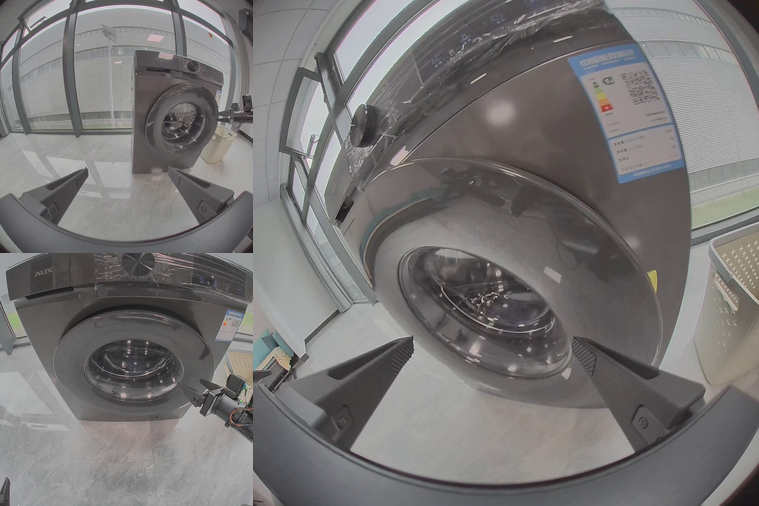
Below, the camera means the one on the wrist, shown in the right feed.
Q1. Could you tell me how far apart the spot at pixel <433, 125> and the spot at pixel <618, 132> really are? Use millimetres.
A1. 165 mm

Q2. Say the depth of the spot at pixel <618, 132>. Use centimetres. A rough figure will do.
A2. 10 cm

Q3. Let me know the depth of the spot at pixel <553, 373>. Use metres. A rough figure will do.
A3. 0.30 m

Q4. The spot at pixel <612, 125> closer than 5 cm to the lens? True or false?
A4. False

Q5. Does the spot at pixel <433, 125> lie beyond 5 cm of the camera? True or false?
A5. True

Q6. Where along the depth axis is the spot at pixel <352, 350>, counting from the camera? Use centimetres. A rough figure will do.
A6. 111 cm

